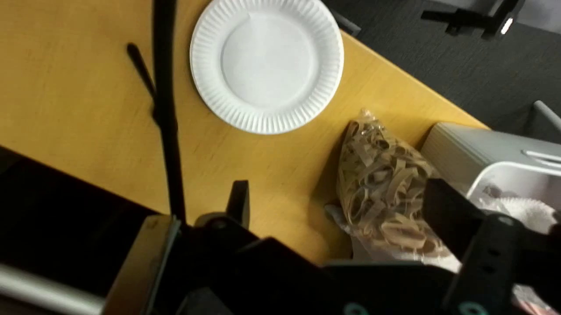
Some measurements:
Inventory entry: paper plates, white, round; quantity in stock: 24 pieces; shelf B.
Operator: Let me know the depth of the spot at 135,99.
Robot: Looks like 526 mm.
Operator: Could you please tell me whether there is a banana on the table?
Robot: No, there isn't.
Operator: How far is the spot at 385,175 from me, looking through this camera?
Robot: Its depth is about 451 mm.
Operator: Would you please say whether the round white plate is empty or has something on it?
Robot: It is empty.
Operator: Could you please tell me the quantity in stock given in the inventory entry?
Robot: The inventory entry gives a quantity of 24 pieces in stock.
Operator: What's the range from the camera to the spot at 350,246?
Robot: 681 mm or so.
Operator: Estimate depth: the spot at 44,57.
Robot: Roughly 493 mm.
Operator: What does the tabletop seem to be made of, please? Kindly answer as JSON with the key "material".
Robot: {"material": "wood or wood laminate"}
